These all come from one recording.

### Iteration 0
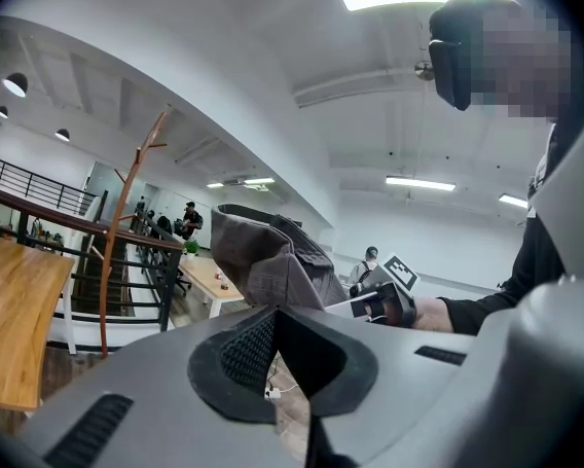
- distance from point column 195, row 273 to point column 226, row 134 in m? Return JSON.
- {"result_m": 1.41}
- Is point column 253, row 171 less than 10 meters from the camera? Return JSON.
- {"result": true}
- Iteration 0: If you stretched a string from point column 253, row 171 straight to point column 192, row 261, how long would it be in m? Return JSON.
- {"result_m": 2.98}

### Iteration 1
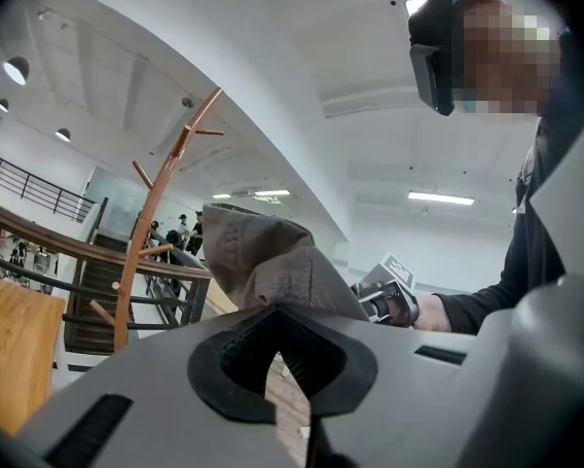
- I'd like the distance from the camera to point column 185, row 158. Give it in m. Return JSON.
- {"result_m": 3.48}
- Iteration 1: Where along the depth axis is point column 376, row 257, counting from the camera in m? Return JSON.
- {"result_m": 3.97}
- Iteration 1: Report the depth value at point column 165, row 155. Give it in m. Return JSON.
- {"result_m": 3.06}

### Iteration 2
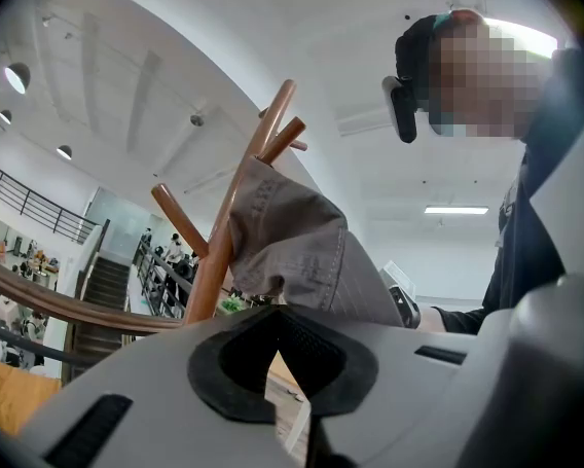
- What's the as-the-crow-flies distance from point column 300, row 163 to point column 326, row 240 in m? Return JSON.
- {"result_m": 1.25}
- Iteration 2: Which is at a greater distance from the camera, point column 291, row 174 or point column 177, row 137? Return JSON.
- {"result": "point column 177, row 137"}
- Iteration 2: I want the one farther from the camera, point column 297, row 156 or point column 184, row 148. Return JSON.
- {"result": "point column 184, row 148"}
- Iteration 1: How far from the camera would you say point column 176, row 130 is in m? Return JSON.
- {"result_m": 2.37}
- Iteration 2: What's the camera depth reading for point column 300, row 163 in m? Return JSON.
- {"result_m": 1.20}
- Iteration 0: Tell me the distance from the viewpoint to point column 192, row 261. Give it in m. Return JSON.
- {"result_m": 1.68}
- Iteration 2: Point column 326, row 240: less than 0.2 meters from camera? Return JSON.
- {"result": true}
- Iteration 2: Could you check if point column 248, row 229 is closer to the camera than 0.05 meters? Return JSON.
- {"result": false}
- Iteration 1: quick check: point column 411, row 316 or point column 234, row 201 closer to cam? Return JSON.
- {"result": "point column 411, row 316"}
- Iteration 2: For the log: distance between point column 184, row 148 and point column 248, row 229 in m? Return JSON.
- {"result_m": 2.85}
